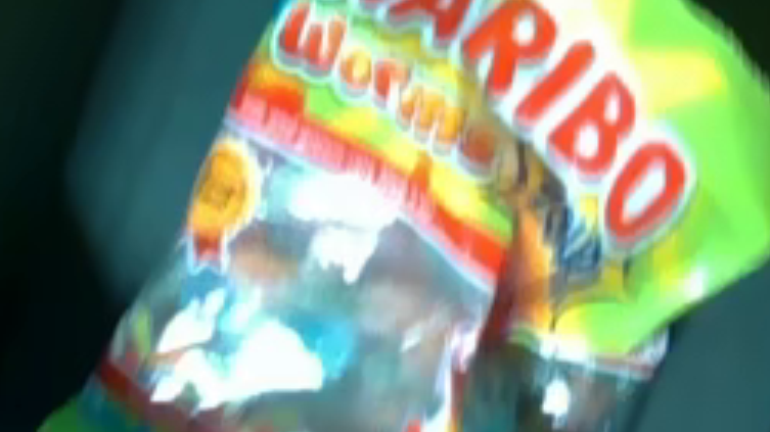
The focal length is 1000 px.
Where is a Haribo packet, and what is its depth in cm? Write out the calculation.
Position in the image: (510, 163)
Edges: (222, 134), (662, 337)
Apparent size = √((662 − 222)² + (337 − 134)²) = 485 px
Actual size ≈ 10.7 cm
Distance = focal length × actual size / apparent size = 1000 × 10.7 / 485 = 22.1 cm
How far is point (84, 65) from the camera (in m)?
0.259
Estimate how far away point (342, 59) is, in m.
0.219
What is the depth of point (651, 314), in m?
0.200
